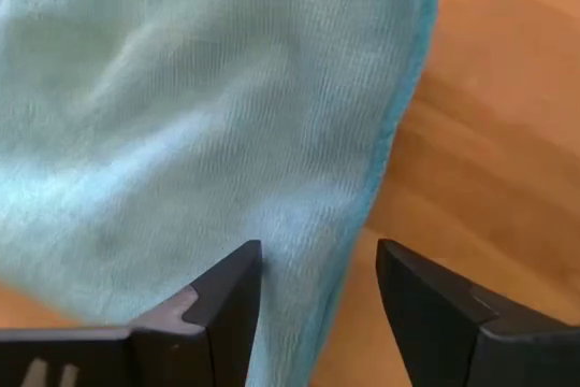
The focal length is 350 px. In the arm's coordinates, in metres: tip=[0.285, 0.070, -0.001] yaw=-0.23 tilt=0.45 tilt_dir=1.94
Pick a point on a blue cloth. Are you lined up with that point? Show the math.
Blue cloth: at (168, 128)
Spot straight below the gripper: (323, 252)
Error right in the picture ~ -0.058 m
Error up in the picture ~ 0.043 m
Picture right, in the arm's axes = (cos(yaw), sin(yaw)) = (cos(-0.23), sin(-0.23)) = (0.974, -0.228)
Picture up, in the arm's axes = (-sin(yaw), cos(yaw)) = (0.228, 0.974)
Move = error right * picture right + error up * picture up = -0.058 * (0.974, -0.228) + 0.043 * (0.228, 0.974) = (-0.047, 0.055) m
New position = tip + move = (0.285, 0.070) + (-0.047, 0.055) = (0.238, 0.125) m
Distance to move = sqrt((-0.047)**2 + 0.055**2) = 0.072 m
Lined up (within 0.02 m)? 0.072 >= 0.02, so no
